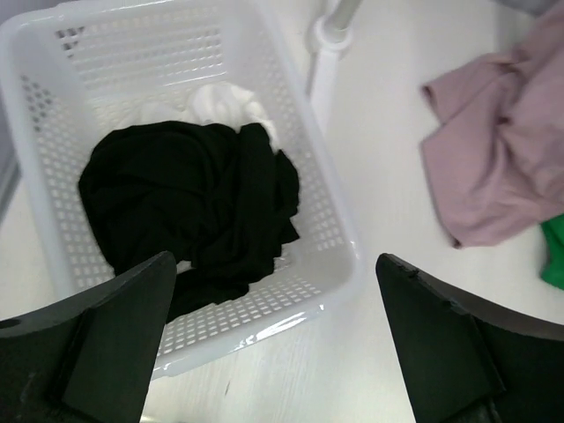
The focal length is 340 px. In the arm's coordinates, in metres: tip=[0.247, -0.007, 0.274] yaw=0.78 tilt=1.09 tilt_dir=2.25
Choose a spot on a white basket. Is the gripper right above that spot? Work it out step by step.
White basket: at (81, 62)
Spot straight below the gripper: (239, 276)
Gap right in the image ≈ -0.179 m
Gap up in the image ≈ 0.220 m
Image right, in the arm's axes = (cos(yaw), sin(yaw)) = (cos(0.78), sin(0.78)) = (0.711, 0.703)
Image up, in the arm's axes = (-sin(yaw), cos(yaw)) = (-0.703, 0.711)
Move = gap right × image right + gap up × image up = -0.179 × (0.711, 0.703) + 0.220 × (-0.703, 0.711) = (-0.282, 0.031) m
New position = tip + move = (0.247, -0.007) + (-0.282, 0.031) = (-0.035, 0.024) m
Length of the move = √((-0.282)² + 0.031²) = 0.284 m
Lined up (within 0.02 m)? 0.284 ≥ 0.02, so no
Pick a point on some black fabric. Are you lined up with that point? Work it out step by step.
Black fabric: at (204, 194)
Spot straight below the gripper: (239, 276)
Gap right in the image ≈ -0.039 m
Gap up in the image ≈ 0.075 m
Image right, in the arm's axes = (cos(yaw), sin(yaw)) = (cos(0.78), sin(0.78)) = (0.711, 0.703)
Image up, in the arm's axes = (-sin(yaw), cos(yaw)) = (-0.703, 0.711)
Move = gap right × image right + gap up × image up = -0.039 × (0.711, 0.703) + 0.075 × (-0.703, 0.711) = (-0.080, 0.026) m
New position = tip + move = (0.247, -0.007) + (-0.080, 0.026) = (0.167, 0.019) m
Length of the move = √((-0.080)² + 0.026²) = 0.084 m
Lined up (within 0.02 m)? 0.084 ≥ 0.02, so no
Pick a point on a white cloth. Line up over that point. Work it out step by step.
White cloth: at (224, 103)
Spot straight below the gripper: (239, 276)
Gap right in the image ≈ -0.026 m
Gap up in the image ≈ 0.199 m
Image right, in the arm's axes = (cos(yaw), sin(yaw)) = (cos(0.78), sin(0.78)) = (0.711, 0.703)
Image up, in the arm's axes = (-sin(yaw), cos(yaw)) = (-0.703, 0.711)
Move = gap right × image right + gap up × image up = -0.026 × (0.711, 0.703) + 0.199 × (-0.703, 0.711) = (-0.158, 0.123) m
New position = tip + move = (0.247, -0.007) + (-0.158, 0.123) = (0.089, 0.116) m
Length of the move = √((-0.158)² + 0.123²) = 0.200 m
Lined up to begin with (within 0.02 m)? 0.200 ≥ 0.02, so no
